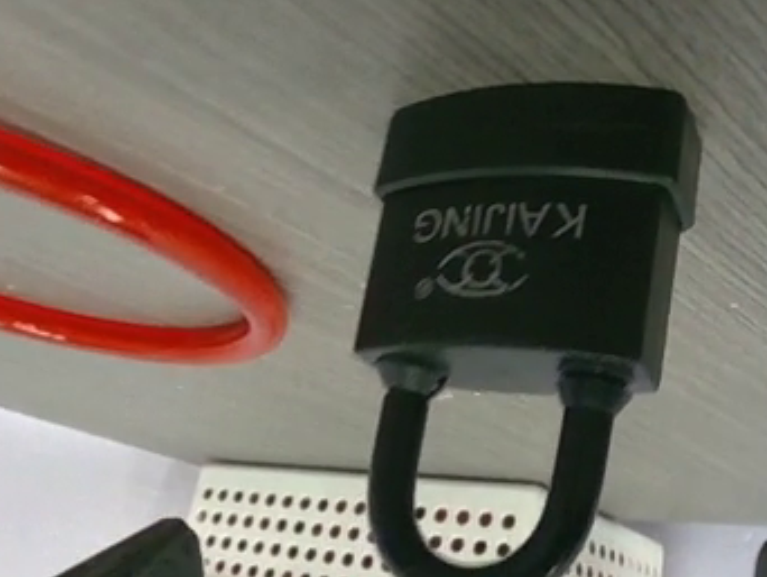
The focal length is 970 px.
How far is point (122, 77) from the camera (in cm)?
18.6
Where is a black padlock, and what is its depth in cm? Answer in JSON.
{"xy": [539, 176], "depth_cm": 16.1}
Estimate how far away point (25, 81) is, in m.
0.19
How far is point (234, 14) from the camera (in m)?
0.16
